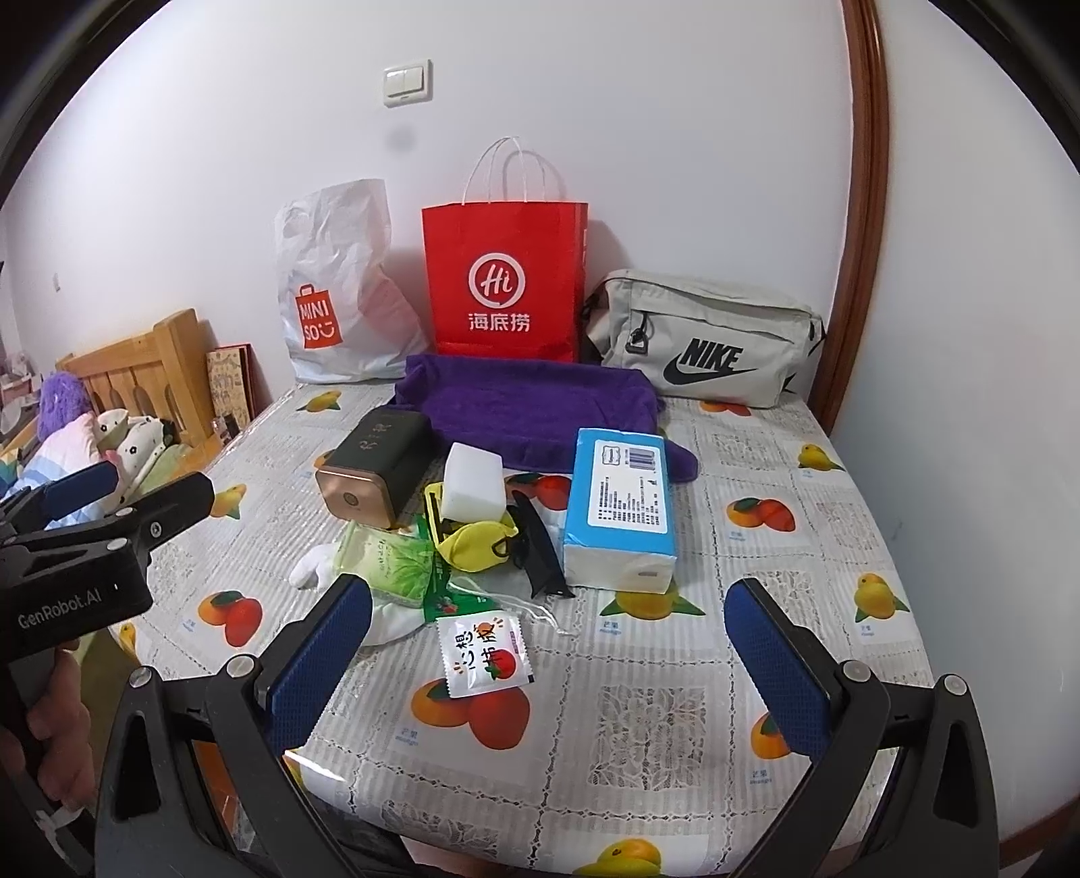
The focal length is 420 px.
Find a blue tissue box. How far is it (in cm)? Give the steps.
Location: (620, 523)
Edges: (567, 506), (672, 515)
Size in the image = sqrt((672 - 567)**2 + (515 - 506)**2) = 105 px
Actual size ~ 8.7 cm
Depth = focal length * actual size / size in the image = 420 * 8.7 / 105 = 34.8 cm
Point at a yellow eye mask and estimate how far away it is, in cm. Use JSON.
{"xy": [478, 547], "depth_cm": 32.7}
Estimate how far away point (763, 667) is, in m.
0.080
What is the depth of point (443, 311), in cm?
60.7
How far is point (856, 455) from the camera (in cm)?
61.3
